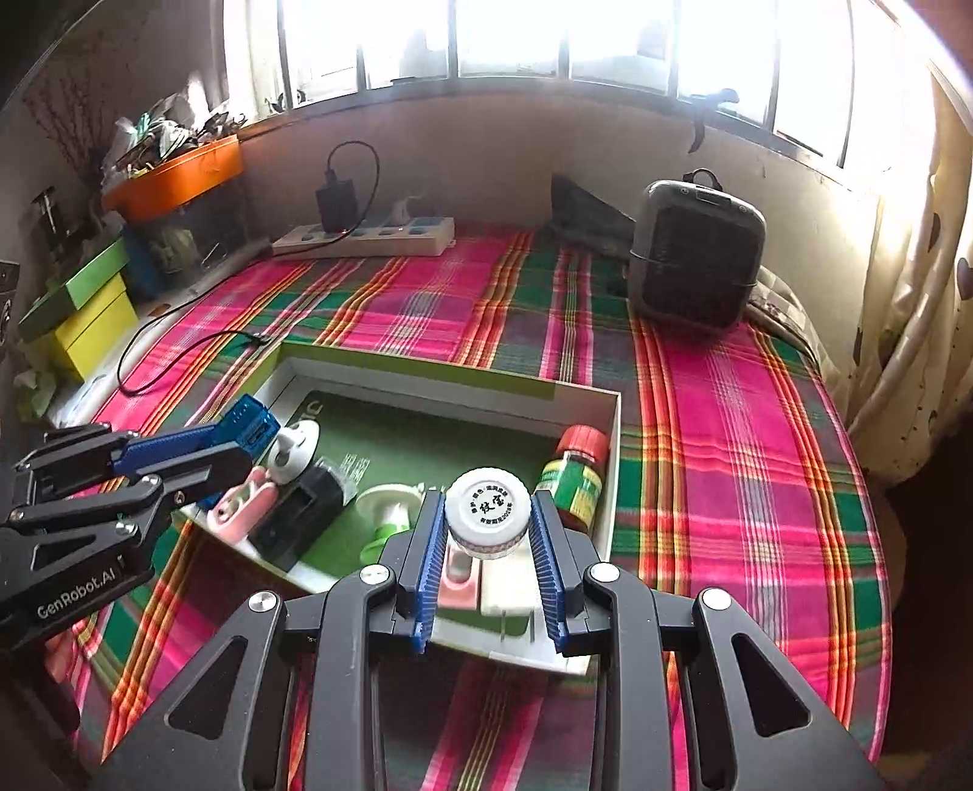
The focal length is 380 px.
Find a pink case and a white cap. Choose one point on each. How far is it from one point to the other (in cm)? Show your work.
Pink case: pixel (238, 512), depth ≈ 17.3 cm
White cap: pixel (488, 504), depth ≈ 11.2 cm
Offset across the image ≈ 14.3 cm
Depth offset = 17.3 − 11.2 = 6.1 cm
Straight-line distance = √(offset across the image² + depth offset²) = √(14.3² + 6.1²) = 15.5 cm
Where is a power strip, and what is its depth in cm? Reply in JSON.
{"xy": [424, 234], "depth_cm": 40.4}
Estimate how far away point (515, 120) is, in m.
0.365
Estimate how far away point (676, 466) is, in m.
0.211
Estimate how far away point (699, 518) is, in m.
0.187
